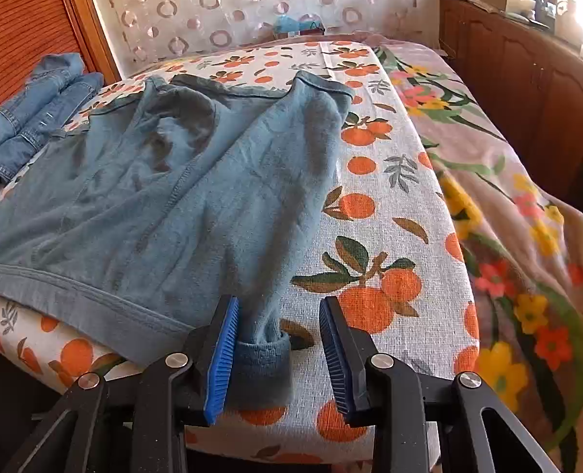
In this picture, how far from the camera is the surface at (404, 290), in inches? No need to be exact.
5
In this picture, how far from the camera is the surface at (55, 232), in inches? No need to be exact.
7
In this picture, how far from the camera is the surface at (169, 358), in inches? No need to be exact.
3
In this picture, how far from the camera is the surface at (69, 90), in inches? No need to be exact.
14
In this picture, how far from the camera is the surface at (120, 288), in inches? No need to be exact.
6
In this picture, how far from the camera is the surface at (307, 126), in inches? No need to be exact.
8
